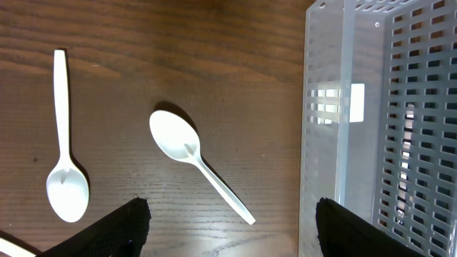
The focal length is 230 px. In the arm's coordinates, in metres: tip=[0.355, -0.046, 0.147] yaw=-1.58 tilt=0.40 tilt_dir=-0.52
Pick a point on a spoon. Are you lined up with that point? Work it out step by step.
Spoon: pixel (175, 135)
Going straight down, the gripper lands at: (200, 145)
Offset right in the picture ≈ -0.025 m
Offset up in the picture ≈ 0.012 m
Picture right, in the arm's axes = (cos(yaw), sin(yaw)) = (cos(-1.58), sin(-1.58)) = (-0.009, -1.000)
Picture up, in the arm's axes = (-sin(yaw), cos(yaw)) = (1.000, -0.009)
Move = offset right · picture right + offset up · picture up = -0.025 · (-0.009, -1.000) + 0.012 · (1.000, -0.009) = (0.012, 0.025) m
New position = tip + move = (0.355, -0.046) + (0.012, 0.025) = (0.367, -0.021) m
Distance to move = √(0.012² + 0.025²) = 0.028 m
Lined up (within 0.02 m)? 0.028 ≥ 0.02, so no
